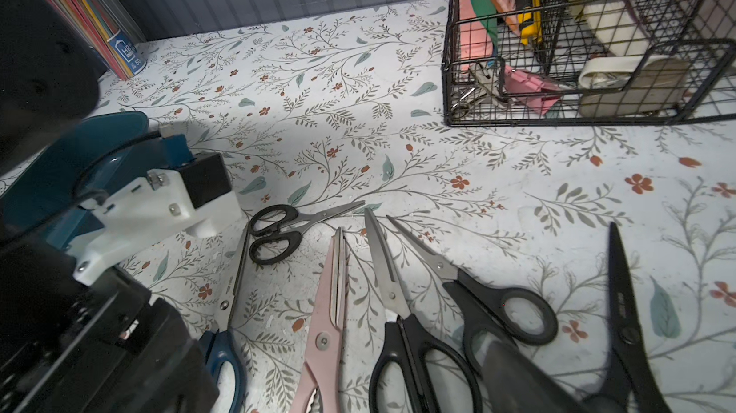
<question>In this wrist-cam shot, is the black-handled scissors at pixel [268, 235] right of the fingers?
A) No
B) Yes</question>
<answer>A</answer>
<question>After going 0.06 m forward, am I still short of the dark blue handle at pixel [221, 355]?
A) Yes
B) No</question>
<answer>A</answer>
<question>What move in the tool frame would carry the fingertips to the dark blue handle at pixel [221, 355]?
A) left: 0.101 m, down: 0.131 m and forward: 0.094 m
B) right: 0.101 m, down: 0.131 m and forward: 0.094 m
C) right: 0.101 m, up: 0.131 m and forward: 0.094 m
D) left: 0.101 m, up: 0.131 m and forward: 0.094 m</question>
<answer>A</answer>
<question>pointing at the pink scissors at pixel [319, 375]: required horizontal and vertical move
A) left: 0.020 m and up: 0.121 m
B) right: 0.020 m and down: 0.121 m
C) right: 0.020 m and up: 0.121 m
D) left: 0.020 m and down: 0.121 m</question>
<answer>D</answer>
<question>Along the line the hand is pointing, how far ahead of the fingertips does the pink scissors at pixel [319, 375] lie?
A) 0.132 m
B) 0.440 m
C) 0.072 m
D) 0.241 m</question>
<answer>C</answer>
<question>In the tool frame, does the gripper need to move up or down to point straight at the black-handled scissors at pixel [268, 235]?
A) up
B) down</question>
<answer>B</answer>
